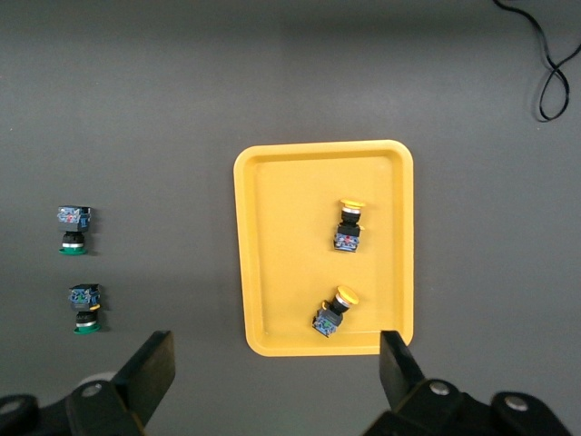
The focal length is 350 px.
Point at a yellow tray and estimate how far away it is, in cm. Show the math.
Pixel: (246, 272)
Opposite edges: (322, 143), (330, 355)
Span in the image = √((330 − 322)² + (355 − 143)²) = 212 px
Physical span ≈ 33.4 cm
Depth = focal length × physical span / span in the image = 350 × 33.4 / 212 = 55.1 cm
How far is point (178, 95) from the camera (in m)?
0.543
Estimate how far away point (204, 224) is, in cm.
57.0
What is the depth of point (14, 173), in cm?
57.4
